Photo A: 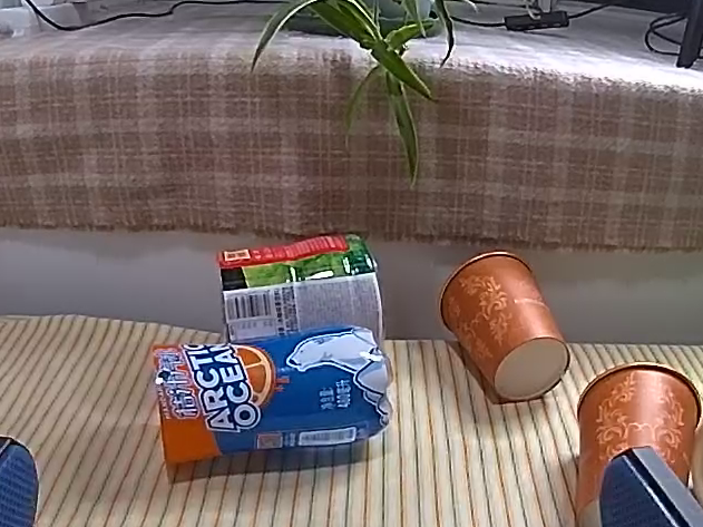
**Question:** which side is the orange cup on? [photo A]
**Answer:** Right.

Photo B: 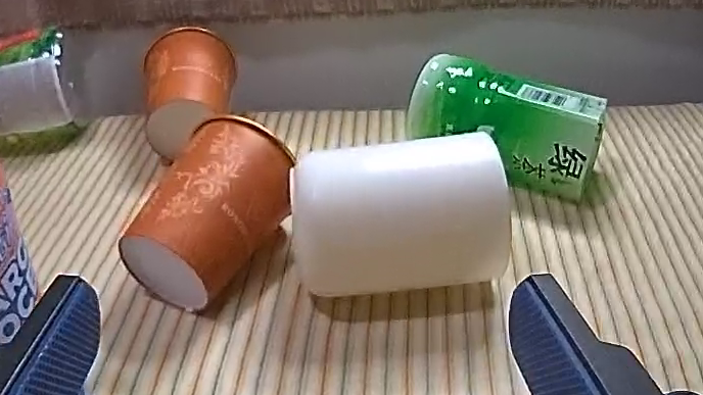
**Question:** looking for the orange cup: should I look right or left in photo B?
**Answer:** Left.

